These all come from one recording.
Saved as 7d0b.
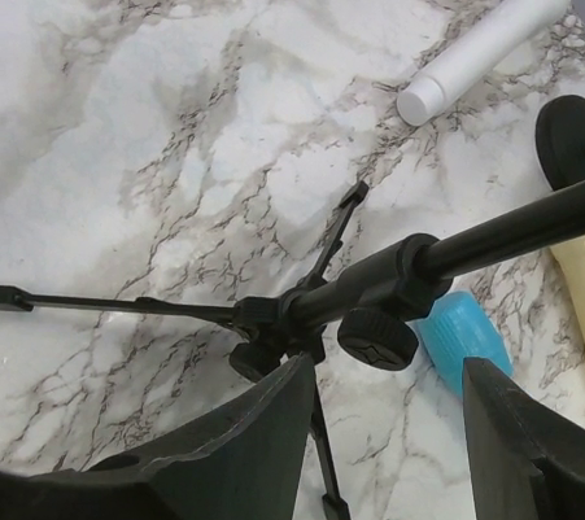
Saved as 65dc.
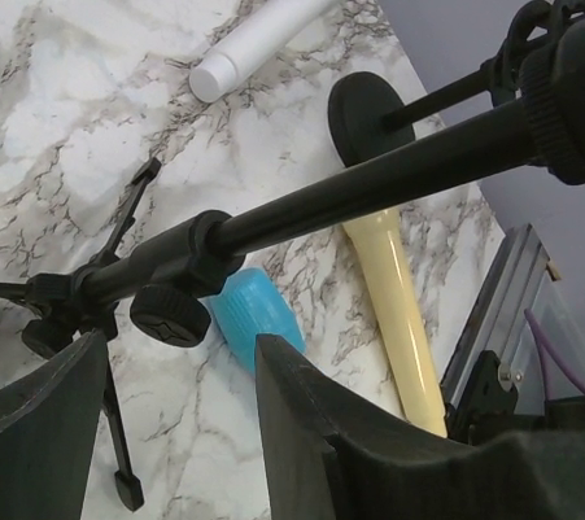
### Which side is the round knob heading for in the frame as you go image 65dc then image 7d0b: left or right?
right

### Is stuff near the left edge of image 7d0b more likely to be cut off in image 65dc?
yes

